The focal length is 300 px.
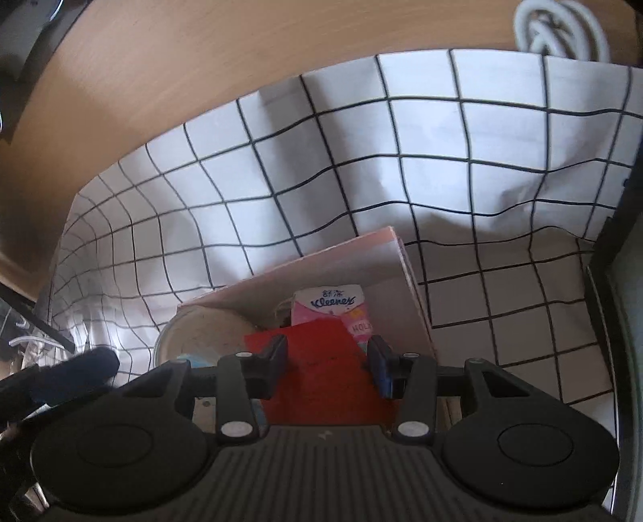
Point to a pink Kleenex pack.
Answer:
[330,309]

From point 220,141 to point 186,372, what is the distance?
0.478 feet

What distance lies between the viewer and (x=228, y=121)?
0.156 meters

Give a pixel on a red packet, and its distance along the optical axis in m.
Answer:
(325, 373), 0.127 m

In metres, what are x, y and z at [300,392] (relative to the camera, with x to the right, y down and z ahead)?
(-0.012, 0.052, 0.122)

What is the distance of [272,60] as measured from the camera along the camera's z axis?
13.9 centimetres

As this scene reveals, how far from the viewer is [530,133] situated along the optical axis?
0.364ft

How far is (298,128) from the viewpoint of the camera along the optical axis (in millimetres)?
166

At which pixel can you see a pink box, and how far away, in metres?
(321,273), 0.212 metres

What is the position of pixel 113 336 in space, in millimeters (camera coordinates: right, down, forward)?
(-293, 88, 324)

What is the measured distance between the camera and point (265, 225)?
20.7cm

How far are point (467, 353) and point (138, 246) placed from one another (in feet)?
1.012

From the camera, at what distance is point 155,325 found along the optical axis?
285 millimetres

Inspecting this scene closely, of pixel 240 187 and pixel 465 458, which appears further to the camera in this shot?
pixel 240 187

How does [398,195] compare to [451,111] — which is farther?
[398,195]

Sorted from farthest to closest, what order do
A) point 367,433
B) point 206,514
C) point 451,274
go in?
point 451,274, point 367,433, point 206,514

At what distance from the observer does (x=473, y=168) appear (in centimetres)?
15.0

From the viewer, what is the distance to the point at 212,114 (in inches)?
6.12

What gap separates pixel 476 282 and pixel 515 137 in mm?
118

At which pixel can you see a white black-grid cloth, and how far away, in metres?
[361, 169], 0.192 metres
